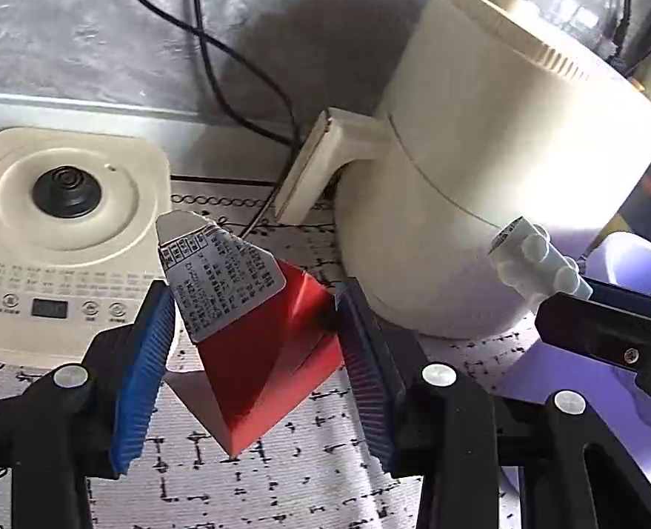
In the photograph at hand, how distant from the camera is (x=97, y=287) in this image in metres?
0.276

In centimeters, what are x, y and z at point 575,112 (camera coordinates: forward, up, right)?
(23.6, 8.2, 15.5)

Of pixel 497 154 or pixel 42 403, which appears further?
pixel 497 154

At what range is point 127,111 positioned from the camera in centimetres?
37.1

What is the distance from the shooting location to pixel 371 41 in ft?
1.315

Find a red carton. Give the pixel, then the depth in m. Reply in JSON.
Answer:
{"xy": [260, 361], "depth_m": 0.107}

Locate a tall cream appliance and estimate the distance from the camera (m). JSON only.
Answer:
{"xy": [489, 175], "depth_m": 0.278}

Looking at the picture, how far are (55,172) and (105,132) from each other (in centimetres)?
8.9

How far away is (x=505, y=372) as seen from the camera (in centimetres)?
40.6

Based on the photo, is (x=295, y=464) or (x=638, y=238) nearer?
(x=295, y=464)

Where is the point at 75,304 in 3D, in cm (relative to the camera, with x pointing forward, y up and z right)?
(26.1, -3.1, -15.7)

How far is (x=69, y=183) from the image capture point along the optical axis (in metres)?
0.299

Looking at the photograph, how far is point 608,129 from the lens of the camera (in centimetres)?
24.5

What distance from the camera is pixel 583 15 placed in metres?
0.450

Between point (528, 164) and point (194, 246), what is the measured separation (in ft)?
0.745

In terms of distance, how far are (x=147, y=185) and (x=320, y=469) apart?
10.18 inches

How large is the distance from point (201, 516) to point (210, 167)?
31.9 cm

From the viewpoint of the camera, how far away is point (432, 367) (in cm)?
9.0

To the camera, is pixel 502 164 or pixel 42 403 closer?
pixel 42 403
